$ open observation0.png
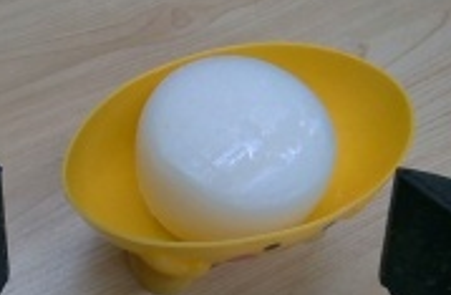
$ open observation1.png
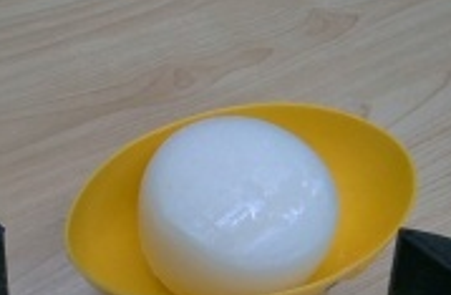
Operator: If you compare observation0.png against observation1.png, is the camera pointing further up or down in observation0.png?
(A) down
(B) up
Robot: A
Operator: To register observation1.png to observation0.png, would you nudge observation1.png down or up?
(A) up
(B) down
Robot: A
